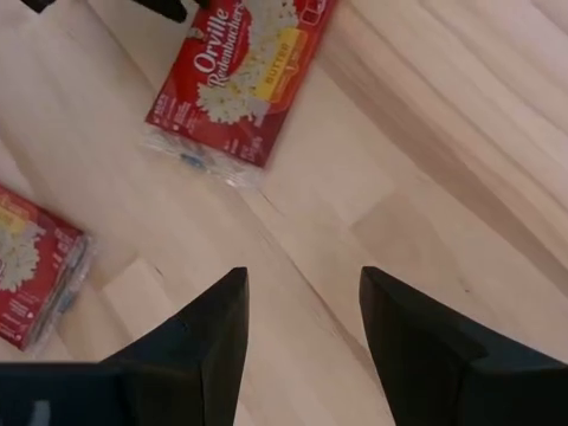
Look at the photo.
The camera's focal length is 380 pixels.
**Question:** Length of the straight line joining the surface at x=446, y=105 and the surface at x=14, y=355, in centimeters? Number only.
**Answer:** 38.5

**Question:** How far does the camera sit from the surface at x=562, y=68, in centimeters? Number only.
**Answer:** 27.6

**Question:** Camera distance of the surface at x=14, y=355, in centimeters? Number only.
**Answer:** 29.6

**Question:** distance from the surface at x=217, y=366 to the surface at x=6, y=256, in centimeters? Number only.
**Answer:** 30.9

**Question:** Less than 10 cm from the camera: is that where the surface at x=40, y=276 is? (Y/N)
**Answer:** N

**Question:** How far is the surface at x=446, y=105 from where the picture was taken, in centimeters? Number only.
**Answer:** 28.2

